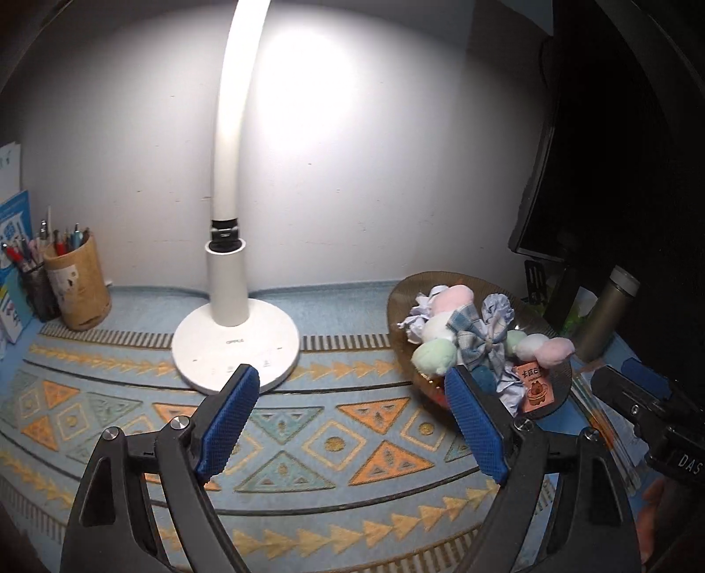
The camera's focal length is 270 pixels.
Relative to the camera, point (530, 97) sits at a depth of 0.276 meters.
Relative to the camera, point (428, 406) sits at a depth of 0.282 meters.
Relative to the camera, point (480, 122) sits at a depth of 0.301 meters.
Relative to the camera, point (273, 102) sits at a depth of 0.249 meters.
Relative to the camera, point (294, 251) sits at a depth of 0.367 meters.
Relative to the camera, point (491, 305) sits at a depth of 0.362 meters.
